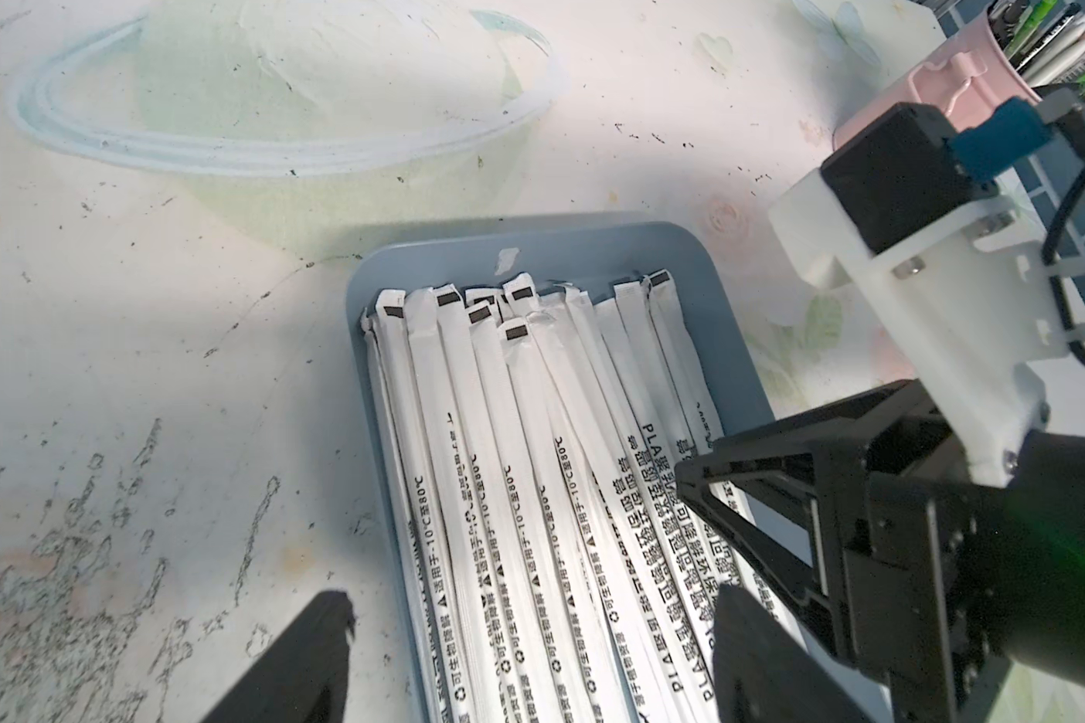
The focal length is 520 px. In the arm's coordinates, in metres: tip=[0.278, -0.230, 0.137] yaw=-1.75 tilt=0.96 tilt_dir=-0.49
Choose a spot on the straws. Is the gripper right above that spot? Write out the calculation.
Straws: pixel (511, 447)
Spot straight below the gripper: (403, 575)
Error right in the picture: about 0.041 m
Error up in the picture: about 0.046 m
Picture right, in the arm's axes = (cos(yaw), sin(yaw)) = (cos(-1.75), sin(-1.75)) = (-0.178, -0.984)
Picture up, in the arm's axes = (-sin(yaw), cos(yaw)) = (0.984, -0.178)
Move = error right * picture right + error up * picture up = 0.041 * (-0.178, -0.984) + 0.046 * (0.984, -0.178) = (0.038, -0.049) m
Target = tip + move = (0.278, -0.230) + (0.038, -0.049) = (0.316, -0.279) m
Length of the move = sqrt(0.038^2 + (-0.049)^2) = 0.062 m
Lined up (within 0.02 m)? 0.062 >= 0.02, so no
